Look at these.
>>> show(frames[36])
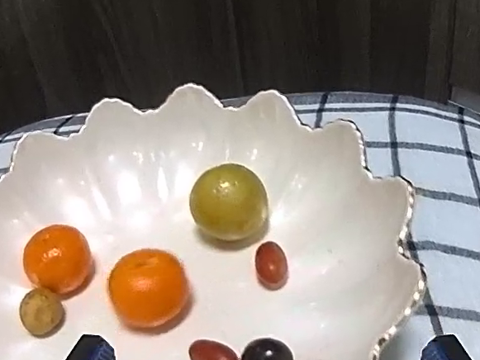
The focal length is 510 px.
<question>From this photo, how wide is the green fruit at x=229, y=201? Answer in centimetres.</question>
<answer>About 4.9 centimeters.</answer>
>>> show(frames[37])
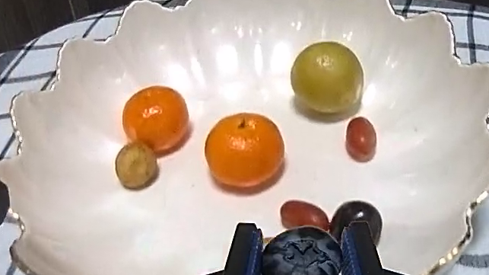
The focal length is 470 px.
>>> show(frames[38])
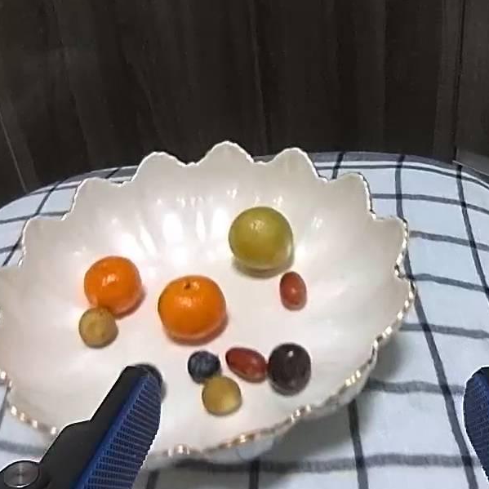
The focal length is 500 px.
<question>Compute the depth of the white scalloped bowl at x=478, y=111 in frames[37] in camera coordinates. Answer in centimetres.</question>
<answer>About 24.7 centimeters.</answer>
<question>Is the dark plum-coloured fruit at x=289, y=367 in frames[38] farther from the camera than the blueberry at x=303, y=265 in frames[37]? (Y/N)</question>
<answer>Y.</answer>
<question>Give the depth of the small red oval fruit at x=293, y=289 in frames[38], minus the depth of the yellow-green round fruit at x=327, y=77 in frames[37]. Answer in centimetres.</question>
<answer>5.3 centimeters.</answer>
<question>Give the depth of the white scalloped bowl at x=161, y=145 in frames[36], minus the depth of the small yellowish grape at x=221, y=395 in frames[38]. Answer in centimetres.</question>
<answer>8.0 centimeters.</answer>
